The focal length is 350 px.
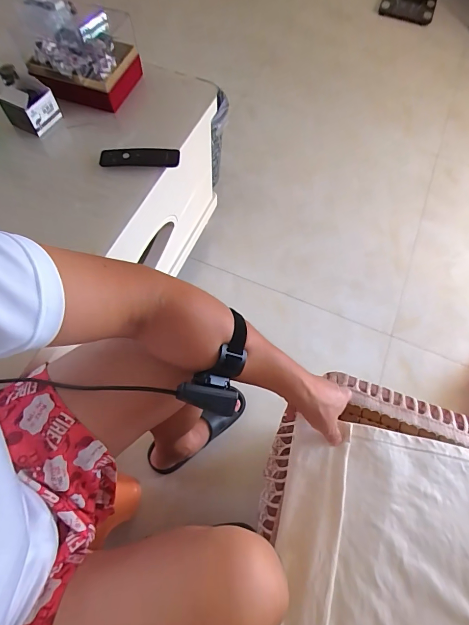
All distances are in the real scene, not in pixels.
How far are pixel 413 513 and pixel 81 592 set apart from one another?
42.5cm

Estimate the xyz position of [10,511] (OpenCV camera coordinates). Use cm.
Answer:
(-20.9, 18.5, 32.5)

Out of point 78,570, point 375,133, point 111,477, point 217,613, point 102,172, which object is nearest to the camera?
point 217,613

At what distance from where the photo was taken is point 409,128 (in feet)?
4.664

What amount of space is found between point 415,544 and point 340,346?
2.006 feet

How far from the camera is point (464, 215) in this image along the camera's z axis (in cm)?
124.1

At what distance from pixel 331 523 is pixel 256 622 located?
18.3 centimetres

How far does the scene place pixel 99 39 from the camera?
67.9 cm

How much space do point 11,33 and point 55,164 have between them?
0.298 m

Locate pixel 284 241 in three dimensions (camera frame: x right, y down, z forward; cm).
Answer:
(16.3, -23.0, 113.6)

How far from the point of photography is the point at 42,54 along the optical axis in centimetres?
69.9

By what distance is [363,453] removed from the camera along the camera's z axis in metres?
0.517

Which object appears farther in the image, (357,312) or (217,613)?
(357,312)

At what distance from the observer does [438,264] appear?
3.585 feet

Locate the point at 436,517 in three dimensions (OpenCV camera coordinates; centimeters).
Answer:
(27.8, 28.2, 48.1)

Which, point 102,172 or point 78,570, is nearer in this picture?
point 78,570

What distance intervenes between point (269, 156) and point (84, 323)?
43.54 inches

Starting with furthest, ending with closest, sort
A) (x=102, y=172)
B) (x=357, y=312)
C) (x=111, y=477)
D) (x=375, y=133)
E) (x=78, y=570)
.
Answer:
(x=375, y=133)
(x=357, y=312)
(x=102, y=172)
(x=111, y=477)
(x=78, y=570)

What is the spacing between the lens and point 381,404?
1.861ft

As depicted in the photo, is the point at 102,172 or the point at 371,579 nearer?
the point at 371,579

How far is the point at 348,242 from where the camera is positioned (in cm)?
112.3

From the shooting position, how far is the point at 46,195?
2.213ft

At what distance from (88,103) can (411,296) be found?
1000 millimetres
